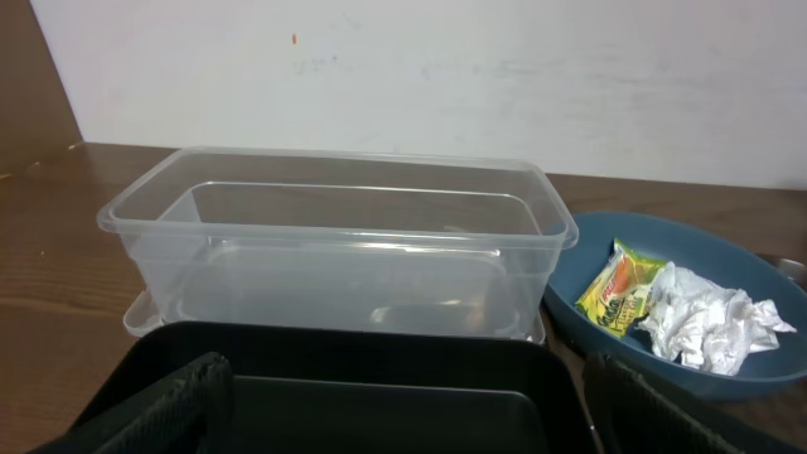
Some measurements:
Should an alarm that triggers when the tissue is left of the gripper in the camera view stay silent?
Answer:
Yes.
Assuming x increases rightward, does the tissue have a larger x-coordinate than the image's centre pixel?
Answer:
Yes.
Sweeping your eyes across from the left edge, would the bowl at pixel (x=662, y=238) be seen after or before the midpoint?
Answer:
After.
